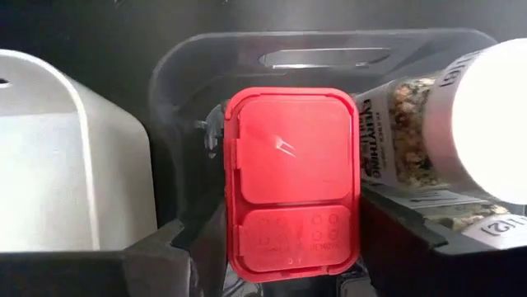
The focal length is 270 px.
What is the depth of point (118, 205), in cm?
10.8
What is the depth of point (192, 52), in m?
0.175
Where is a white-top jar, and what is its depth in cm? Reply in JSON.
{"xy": [449, 131], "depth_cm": 7.0}
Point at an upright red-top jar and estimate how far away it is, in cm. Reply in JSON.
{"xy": [291, 178], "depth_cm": 8.7}
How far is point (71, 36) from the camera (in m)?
0.170
